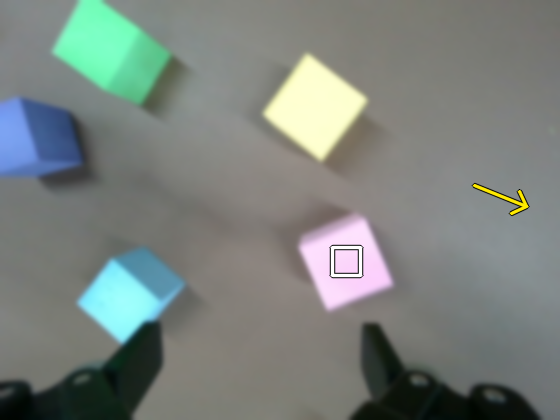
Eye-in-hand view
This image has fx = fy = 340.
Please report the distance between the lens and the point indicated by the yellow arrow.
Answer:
Estimated at 12.7 in.
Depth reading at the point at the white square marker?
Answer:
Depth: 11.1 in.
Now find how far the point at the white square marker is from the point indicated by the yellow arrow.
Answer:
Around 7.5 in.
